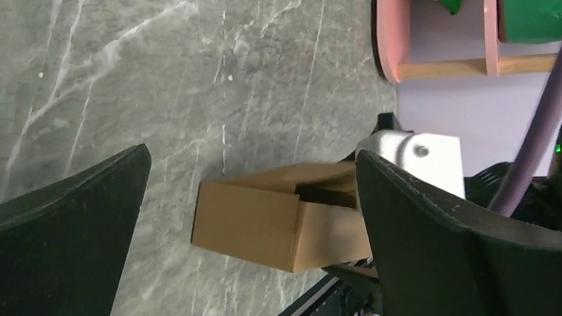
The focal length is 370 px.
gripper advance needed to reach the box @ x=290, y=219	2.4 cm
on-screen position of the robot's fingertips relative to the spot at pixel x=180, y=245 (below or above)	above
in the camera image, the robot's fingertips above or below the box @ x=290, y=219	above
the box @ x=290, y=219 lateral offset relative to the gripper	right by 2.3 cm
